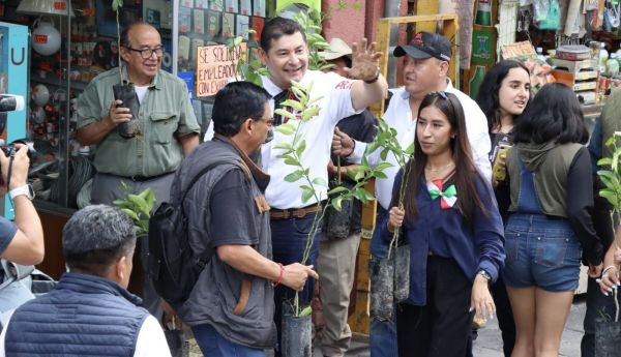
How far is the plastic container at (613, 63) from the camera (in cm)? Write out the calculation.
Edge pixels: (613, 54), (613, 77)
True size ~ 19.7 cm
Size in the image = 77 - 54 = 23 px
Focal length ~ 1150 px
Depth = focal length * true size / size in the image = 1150 * 19.7 / 23 = 985.0 cm
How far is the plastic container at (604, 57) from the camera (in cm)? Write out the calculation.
Edge pixels: (605, 44), (600, 72)
True size ~ 24.0 cm
Size in the image = sqrt((605 - 600)**2 + (72 - 44)**2) = 28 px
Depth = focal length * true size / size in the image = 1150 * 24.0 / 28 = 985.7 cm
